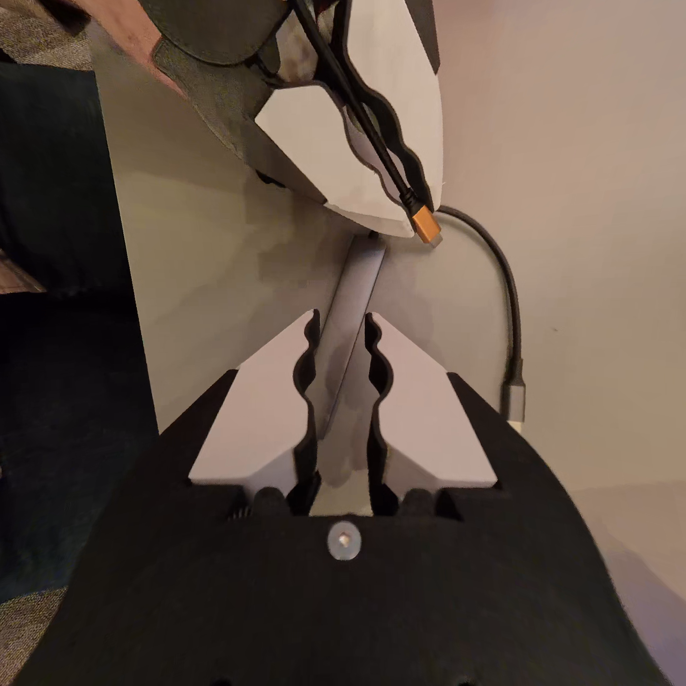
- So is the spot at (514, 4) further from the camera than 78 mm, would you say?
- Yes
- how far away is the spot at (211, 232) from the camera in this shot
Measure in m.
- 0.186 m
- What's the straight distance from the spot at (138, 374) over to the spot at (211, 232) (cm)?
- 14.3 cm
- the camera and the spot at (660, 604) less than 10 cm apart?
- No
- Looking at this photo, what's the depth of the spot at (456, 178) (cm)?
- 17.9 cm
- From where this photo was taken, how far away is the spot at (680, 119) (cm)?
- 17.3 cm
